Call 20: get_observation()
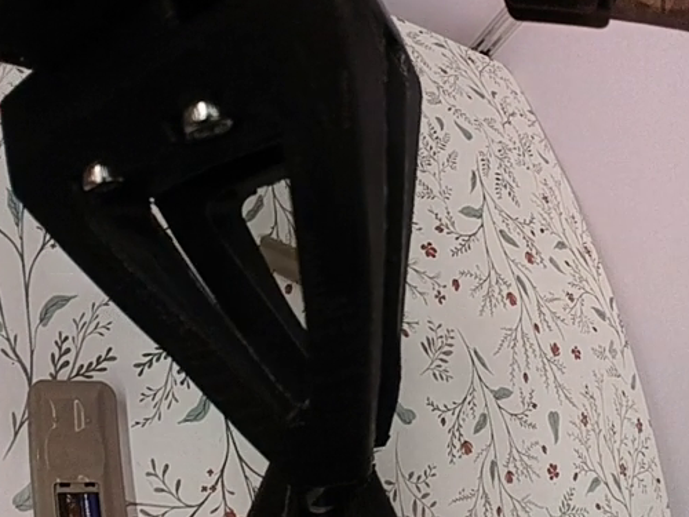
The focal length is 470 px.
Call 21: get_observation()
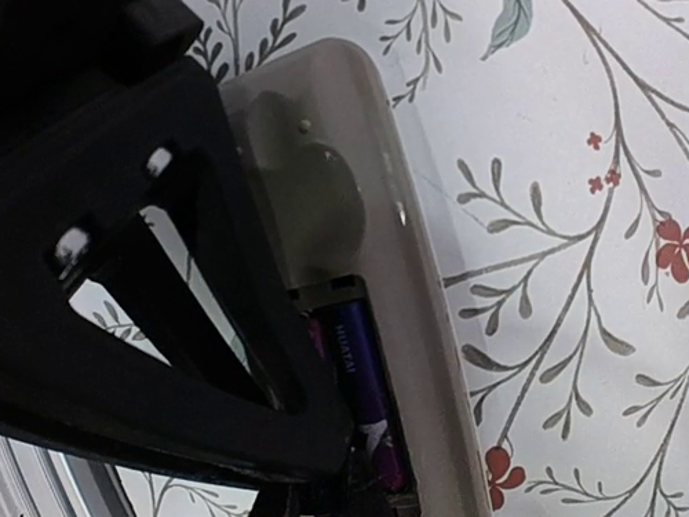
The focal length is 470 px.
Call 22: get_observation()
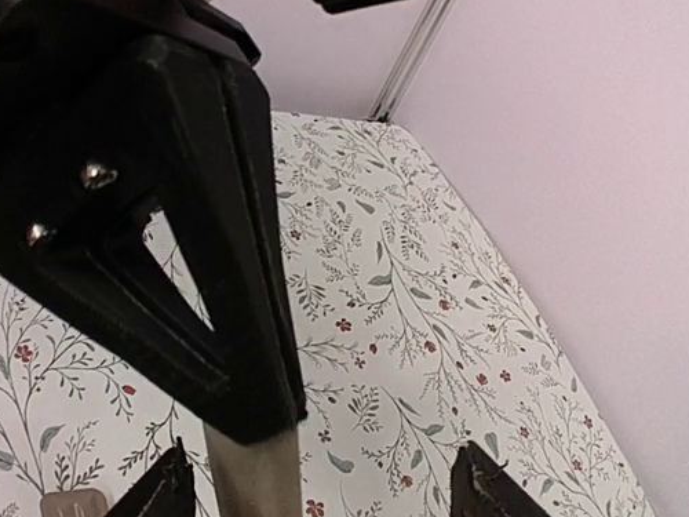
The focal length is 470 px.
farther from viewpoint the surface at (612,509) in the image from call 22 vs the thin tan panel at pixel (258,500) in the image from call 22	The surface at (612,509) in the image from call 22.
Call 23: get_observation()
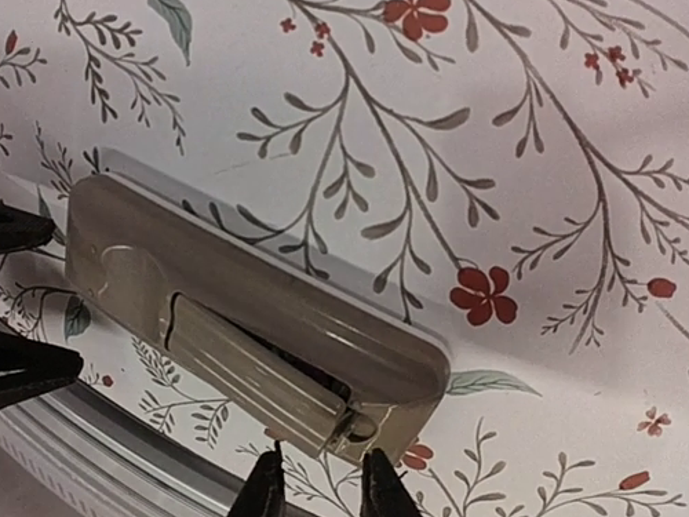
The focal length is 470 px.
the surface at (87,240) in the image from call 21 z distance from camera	61 mm.
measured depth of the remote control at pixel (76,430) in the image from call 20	198 mm.
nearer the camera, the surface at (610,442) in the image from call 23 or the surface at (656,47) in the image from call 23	The surface at (656,47) in the image from call 23.
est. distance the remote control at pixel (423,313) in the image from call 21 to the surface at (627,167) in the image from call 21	61 mm.
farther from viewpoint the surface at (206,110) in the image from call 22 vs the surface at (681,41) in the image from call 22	The surface at (681,41) in the image from call 22.
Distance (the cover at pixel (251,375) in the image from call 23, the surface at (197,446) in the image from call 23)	92 mm.
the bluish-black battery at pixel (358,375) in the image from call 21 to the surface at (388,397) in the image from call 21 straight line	8 mm.
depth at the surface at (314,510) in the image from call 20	82 mm.
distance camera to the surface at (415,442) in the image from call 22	428 mm.
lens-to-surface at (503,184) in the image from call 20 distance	536 mm.
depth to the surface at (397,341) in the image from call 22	506 mm.
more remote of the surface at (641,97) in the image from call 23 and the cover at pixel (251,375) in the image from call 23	The cover at pixel (251,375) in the image from call 23.
